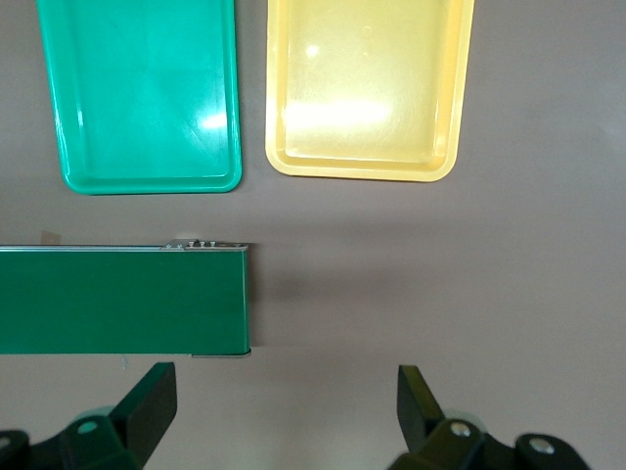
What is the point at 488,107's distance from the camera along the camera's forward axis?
535 mm

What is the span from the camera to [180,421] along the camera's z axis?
0.628 metres

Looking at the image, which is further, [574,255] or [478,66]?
[574,255]

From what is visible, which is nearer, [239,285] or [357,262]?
[239,285]

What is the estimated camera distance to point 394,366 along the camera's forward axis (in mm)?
612

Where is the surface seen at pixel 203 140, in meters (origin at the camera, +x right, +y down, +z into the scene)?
(-0.160, -0.138, 0.542)

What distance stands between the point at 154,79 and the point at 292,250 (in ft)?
1.020

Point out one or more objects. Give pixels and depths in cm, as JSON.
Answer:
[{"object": "yellow tray", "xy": [367, 88], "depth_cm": 52.9}]

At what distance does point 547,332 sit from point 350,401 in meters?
0.337

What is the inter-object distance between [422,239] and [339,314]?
0.563ft

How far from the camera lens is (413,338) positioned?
0.603m

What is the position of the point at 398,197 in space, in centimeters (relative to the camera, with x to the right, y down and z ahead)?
(12.3, -5.8, 55.9)

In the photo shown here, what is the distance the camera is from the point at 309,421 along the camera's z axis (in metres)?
0.630

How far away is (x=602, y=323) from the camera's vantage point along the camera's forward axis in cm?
60.0

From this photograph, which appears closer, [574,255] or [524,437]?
[524,437]

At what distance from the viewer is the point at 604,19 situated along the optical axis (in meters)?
0.514

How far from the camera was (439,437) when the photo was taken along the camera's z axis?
102 mm

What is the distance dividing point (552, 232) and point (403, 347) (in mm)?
288
